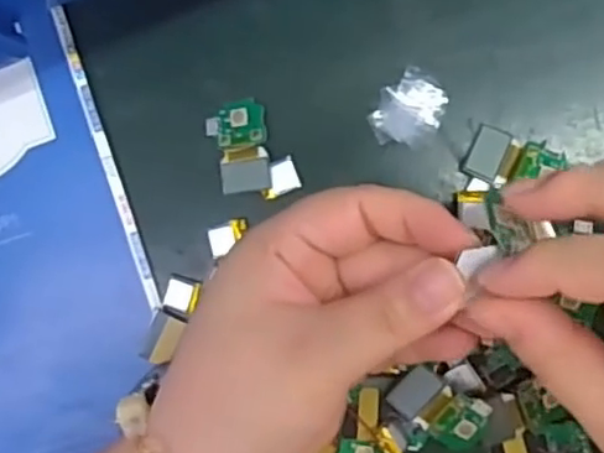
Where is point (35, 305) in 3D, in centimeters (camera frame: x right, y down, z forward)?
(-12.1, 3.6, 34.5)

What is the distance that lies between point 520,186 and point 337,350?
0.072 metres

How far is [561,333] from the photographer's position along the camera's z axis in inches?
8.84

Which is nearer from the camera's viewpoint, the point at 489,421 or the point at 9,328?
the point at 489,421

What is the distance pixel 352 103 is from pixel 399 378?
116 millimetres

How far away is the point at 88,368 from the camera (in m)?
0.343

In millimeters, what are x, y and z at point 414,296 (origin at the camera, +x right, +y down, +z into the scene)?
(33, 21, 230)

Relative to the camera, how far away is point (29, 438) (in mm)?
346

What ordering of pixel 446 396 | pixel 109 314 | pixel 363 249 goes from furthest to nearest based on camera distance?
pixel 109 314, pixel 446 396, pixel 363 249

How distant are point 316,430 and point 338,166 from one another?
0.121m

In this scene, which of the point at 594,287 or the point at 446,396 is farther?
the point at 446,396

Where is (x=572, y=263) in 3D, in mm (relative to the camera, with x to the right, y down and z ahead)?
(71, 10, 206)

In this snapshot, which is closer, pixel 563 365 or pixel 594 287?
pixel 594 287

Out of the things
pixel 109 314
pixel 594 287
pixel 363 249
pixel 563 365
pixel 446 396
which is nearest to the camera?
pixel 594 287

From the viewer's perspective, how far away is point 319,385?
0.768 feet

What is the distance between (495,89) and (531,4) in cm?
3.7

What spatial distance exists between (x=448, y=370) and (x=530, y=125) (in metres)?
0.105

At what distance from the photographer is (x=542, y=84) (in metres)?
0.320

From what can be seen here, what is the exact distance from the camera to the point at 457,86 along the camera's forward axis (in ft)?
1.059

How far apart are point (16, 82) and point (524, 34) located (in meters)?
0.220

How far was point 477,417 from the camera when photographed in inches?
12.29

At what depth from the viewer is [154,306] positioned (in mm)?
336

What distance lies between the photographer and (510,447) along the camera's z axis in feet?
1.054
